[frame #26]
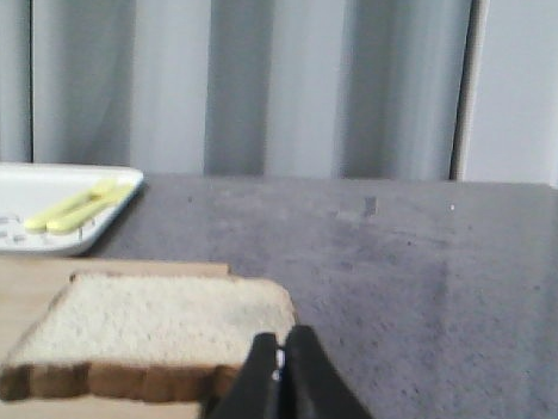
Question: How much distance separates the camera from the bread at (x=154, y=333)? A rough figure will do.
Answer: ~30 cm

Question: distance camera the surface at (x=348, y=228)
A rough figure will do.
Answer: ~57 cm

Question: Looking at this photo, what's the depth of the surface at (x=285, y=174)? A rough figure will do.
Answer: ~81 cm

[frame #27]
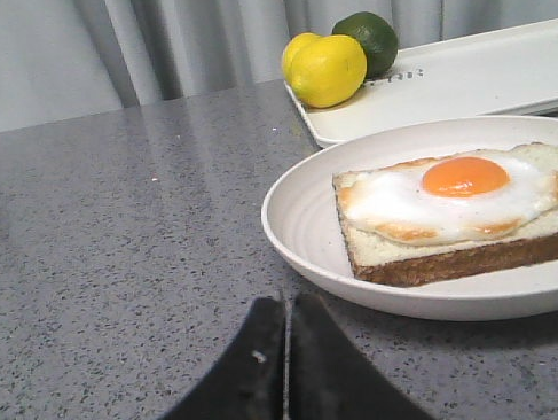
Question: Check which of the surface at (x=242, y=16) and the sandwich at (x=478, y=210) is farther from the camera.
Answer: The surface at (x=242, y=16)

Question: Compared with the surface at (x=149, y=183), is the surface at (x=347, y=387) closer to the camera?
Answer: Yes

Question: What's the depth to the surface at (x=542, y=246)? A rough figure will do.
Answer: ~24 cm

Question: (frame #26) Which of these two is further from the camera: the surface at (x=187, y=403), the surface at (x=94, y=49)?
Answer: The surface at (x=94, y=49)

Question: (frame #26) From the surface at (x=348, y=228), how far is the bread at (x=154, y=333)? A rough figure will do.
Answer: ~31 cm

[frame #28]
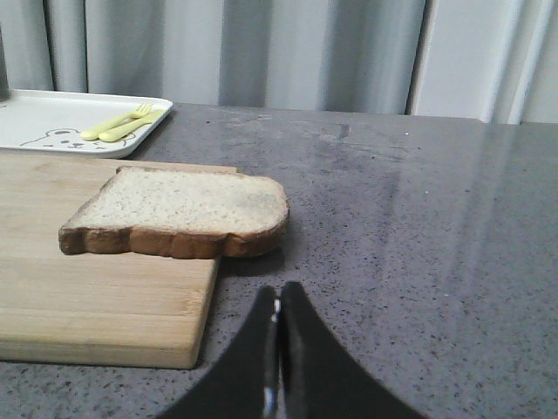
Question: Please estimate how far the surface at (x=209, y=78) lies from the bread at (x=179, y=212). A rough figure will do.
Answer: ~51 cm

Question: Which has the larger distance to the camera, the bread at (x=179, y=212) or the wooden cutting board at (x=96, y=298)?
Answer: The bread

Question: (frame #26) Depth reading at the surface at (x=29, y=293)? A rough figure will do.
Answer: ~38 cm

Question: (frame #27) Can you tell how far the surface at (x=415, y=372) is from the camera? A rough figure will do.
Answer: ~21 cm

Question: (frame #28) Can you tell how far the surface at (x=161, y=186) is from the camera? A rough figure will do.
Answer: ~32 cm

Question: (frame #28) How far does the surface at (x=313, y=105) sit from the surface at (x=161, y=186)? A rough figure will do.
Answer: ~49 cm

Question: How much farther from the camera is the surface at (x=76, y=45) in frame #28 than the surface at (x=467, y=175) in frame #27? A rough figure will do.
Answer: 42 cm

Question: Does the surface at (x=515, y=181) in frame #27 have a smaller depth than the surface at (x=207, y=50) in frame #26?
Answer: Yes

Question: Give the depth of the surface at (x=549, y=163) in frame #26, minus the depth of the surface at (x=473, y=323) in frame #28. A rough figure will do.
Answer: 51 cm

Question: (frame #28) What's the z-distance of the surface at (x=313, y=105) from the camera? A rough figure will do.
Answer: ~76 cm

